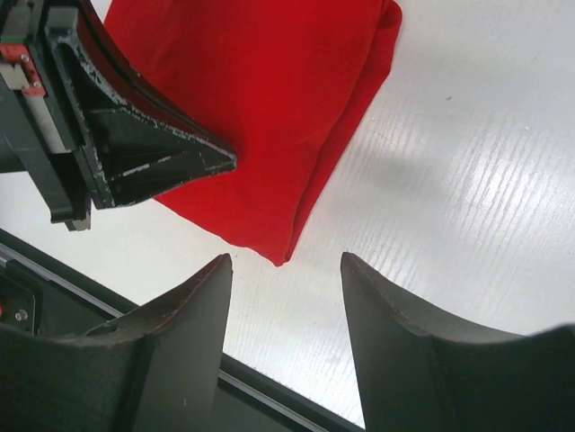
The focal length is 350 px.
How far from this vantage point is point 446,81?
0.214m

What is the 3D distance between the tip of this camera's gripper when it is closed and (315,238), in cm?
11.9

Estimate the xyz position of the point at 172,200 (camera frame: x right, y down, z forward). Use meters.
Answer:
(-0.094, -0.017, 0.285)

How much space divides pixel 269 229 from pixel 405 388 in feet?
0.666

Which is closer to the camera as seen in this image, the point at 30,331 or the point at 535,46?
the point at 535,46

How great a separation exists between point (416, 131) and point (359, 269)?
0.461 feet

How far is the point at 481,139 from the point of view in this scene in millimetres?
214

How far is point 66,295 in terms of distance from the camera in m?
0.390

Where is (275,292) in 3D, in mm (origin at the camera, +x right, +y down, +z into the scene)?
(-11, 59, 290)

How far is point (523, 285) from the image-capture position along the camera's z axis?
222mm

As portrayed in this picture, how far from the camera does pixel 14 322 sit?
420mm

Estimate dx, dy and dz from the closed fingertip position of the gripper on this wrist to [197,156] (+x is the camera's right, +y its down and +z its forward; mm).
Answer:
(-54, -57, 64)

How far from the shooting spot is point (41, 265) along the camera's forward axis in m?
0.400

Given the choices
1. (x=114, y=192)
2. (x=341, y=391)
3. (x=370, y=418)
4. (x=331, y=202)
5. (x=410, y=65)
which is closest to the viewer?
(x=370, y=418)

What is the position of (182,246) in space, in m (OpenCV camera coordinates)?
(-0.095, 0.023, 0.315)

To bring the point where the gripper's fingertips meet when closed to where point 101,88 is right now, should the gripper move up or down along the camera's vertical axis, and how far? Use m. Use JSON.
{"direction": "up", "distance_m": 0.075}

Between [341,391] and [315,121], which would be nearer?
[315,121]

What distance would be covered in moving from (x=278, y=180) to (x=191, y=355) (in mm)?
178

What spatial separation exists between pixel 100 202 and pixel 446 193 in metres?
0.210

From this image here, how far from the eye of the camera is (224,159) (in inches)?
8.91

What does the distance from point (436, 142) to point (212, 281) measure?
17.7cm

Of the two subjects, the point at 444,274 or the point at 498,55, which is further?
the point at 444,274

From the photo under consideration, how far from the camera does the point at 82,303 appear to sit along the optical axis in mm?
383

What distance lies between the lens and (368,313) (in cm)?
10.1

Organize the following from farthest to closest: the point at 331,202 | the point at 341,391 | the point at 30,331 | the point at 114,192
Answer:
the point at 30,331 → the point at 341,391 → the point at 331,202 → the point at 114,192

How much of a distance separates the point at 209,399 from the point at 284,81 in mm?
195

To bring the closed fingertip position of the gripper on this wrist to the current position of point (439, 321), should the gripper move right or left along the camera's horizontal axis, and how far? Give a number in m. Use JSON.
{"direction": "right", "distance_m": 0.035}
